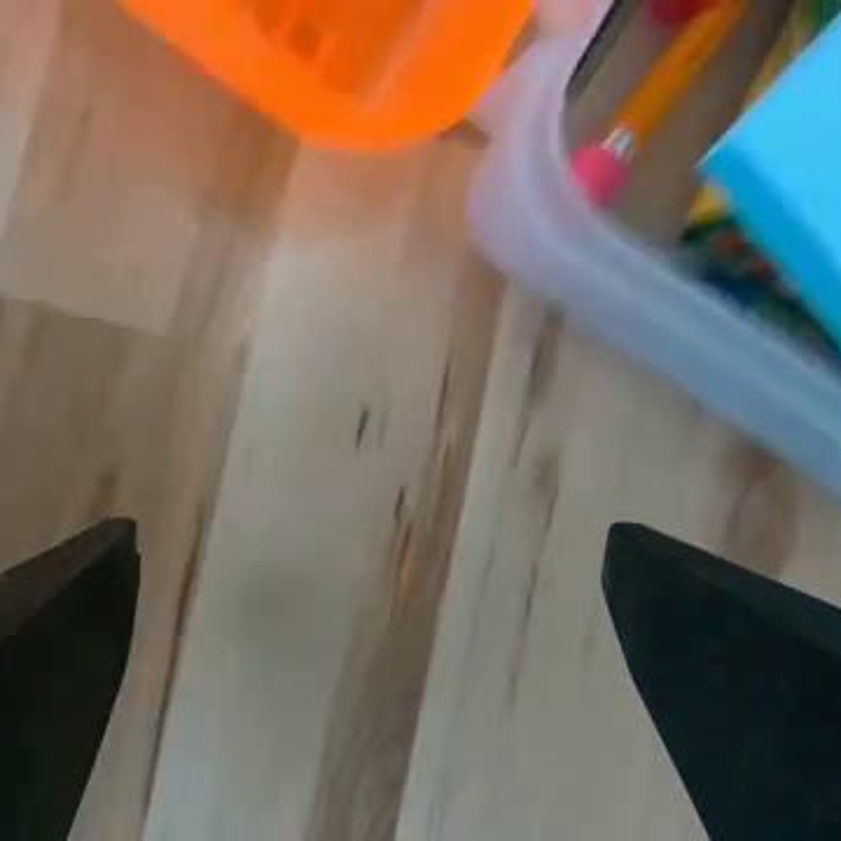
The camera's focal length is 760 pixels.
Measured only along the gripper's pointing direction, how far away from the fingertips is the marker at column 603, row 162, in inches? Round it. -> Still 2 in.
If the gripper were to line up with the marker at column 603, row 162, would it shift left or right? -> Right for the marker at column 603, row 162.
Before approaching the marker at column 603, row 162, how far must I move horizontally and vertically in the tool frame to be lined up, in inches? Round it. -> It's 2 in right and 2 in up.
